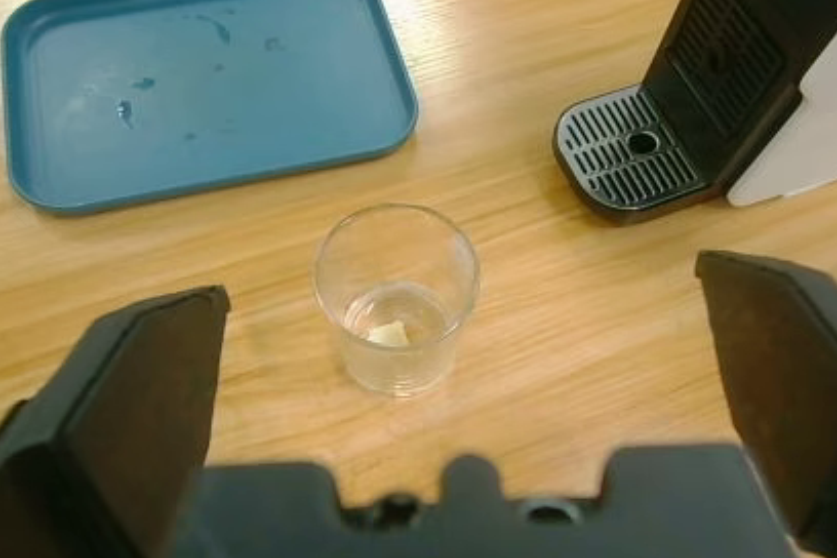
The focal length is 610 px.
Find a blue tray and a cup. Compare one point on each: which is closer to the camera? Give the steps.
Blue tray: pixel (167, 87), depth ≈ 38.5 cm
Cup: pixel (364, 294), depth ≈ 34.2 cm
Compare the depths: 34.2 < 38.5
Closer to the camera: cup
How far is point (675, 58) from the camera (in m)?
0.352
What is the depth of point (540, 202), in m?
0.382
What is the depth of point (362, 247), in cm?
28.7
